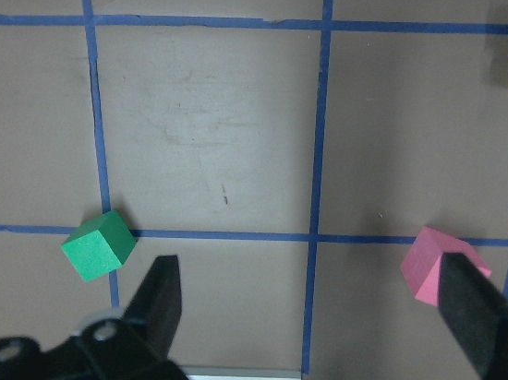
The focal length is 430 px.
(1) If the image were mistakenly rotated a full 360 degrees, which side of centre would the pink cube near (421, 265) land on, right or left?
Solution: right
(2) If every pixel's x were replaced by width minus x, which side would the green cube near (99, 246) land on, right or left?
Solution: right
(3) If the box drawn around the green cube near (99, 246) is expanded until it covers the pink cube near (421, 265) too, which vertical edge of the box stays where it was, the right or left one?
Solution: left
